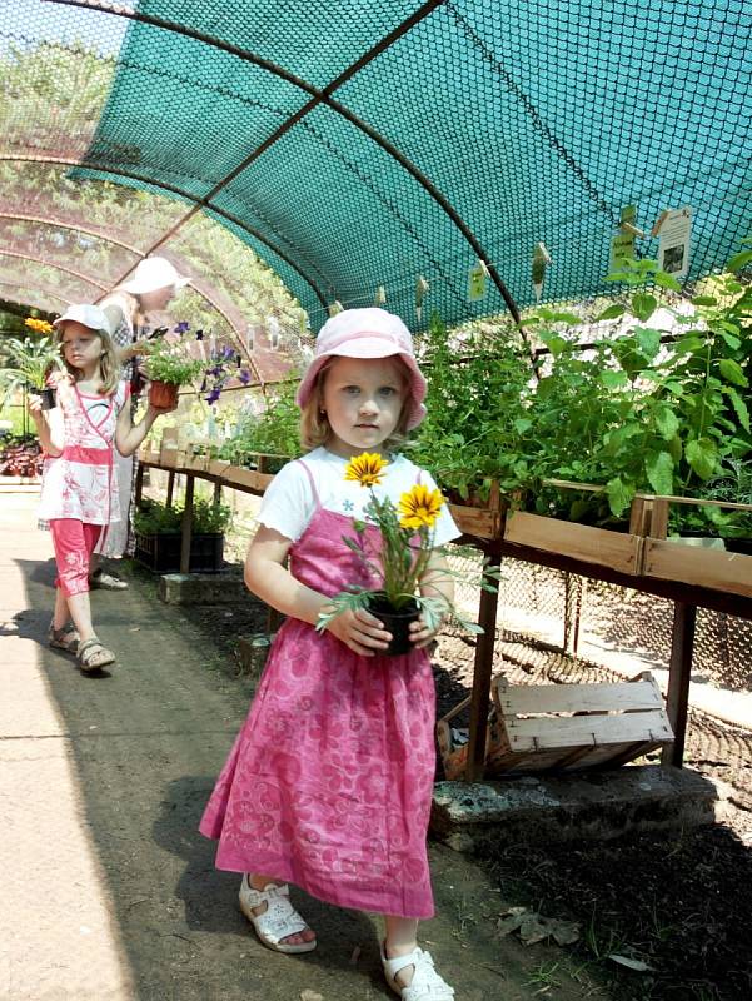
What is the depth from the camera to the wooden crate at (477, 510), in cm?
270.7
